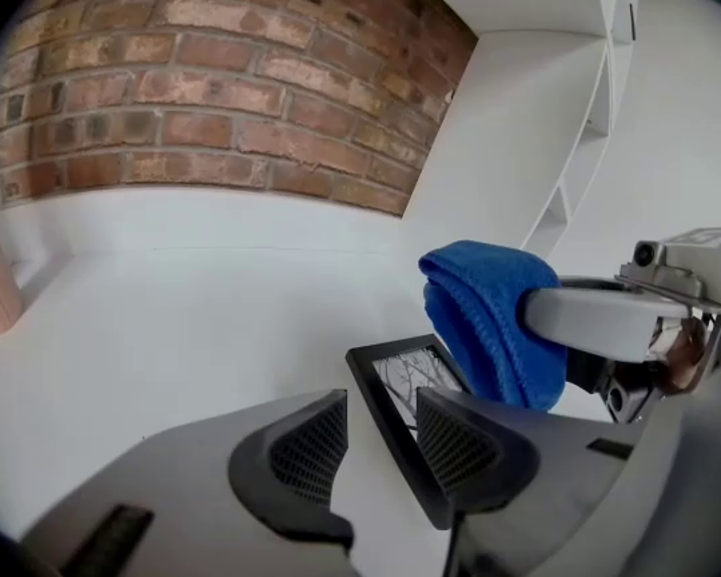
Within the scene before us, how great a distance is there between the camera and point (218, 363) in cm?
13.6

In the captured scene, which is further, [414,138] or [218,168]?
[414,138]

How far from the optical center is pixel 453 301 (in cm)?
10.5

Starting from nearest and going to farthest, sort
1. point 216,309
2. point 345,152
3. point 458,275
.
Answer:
point 458,275 < point 216,309 < point 345,152

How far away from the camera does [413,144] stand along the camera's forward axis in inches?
14.96

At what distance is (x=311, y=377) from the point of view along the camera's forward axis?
0.154m

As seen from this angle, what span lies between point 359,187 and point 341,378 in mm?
370

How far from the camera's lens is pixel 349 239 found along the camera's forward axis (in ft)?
1.188

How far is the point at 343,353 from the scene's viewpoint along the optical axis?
0.605ft

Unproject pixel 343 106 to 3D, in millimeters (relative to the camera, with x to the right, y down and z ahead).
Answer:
(-35, -315, 279)

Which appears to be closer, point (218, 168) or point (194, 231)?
point (194, 231)

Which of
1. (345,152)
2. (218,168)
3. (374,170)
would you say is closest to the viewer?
(218,168)

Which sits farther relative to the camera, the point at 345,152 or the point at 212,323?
the point at 345,152

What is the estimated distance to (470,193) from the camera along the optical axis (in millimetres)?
262

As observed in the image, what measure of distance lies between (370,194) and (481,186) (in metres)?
0.237

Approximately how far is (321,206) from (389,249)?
0.175 metres

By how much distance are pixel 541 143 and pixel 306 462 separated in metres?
0.378

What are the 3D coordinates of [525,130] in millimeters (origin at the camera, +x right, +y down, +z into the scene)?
(219, -217, 178)

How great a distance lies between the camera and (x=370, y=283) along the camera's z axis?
0.994 ft

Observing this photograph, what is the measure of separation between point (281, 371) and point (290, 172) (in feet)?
1.051

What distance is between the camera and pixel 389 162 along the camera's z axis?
0.386m

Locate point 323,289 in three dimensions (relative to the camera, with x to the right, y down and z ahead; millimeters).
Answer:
(-47, 1, 258)

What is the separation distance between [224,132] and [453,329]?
15.17 inches
